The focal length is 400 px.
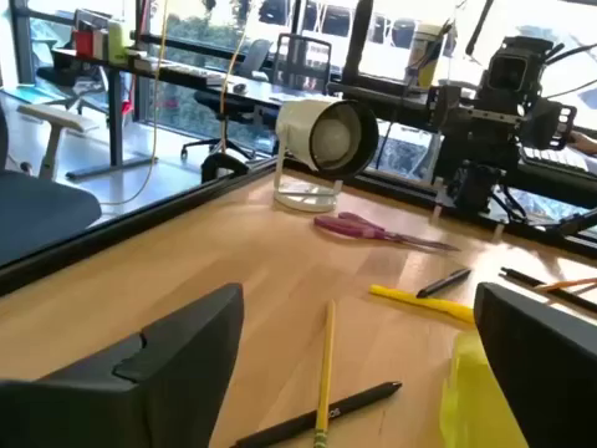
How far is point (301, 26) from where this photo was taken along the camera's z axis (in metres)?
2.848

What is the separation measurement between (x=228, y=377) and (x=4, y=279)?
0.336 meters

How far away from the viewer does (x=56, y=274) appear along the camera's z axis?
1.222 ft

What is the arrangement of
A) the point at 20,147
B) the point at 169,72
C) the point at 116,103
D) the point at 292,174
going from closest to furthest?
the point at 292,174
the point at 169,72
the point at 20,147
the point at 116,103

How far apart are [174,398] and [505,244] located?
2.214 feet

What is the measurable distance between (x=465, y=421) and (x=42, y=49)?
4.424 m

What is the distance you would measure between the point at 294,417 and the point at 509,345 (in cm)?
22.1

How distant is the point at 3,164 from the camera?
1.531m

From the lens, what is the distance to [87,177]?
297.1 cm

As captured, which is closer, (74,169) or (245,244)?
(245,244)

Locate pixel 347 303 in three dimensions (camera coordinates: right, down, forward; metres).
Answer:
(0.051, 0.082, 0.414)

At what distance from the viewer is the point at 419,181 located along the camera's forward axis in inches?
32.85

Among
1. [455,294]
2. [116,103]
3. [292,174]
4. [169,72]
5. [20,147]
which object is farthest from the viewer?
[116,103]

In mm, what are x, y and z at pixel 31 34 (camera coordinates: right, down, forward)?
(-2327, -1656, 3581)

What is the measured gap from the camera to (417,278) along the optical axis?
487 mm

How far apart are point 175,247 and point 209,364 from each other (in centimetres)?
39.1

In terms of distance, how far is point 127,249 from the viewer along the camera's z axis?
0.433 m

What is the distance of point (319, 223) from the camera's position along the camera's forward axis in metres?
0.580

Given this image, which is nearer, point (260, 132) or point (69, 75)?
point (260, 132)

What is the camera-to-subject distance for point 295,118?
1.939ft

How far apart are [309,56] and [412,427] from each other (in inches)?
109.18

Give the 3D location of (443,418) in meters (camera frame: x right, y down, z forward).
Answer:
(0.106, 0.142, 0.287)

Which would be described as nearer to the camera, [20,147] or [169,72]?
[169,72]
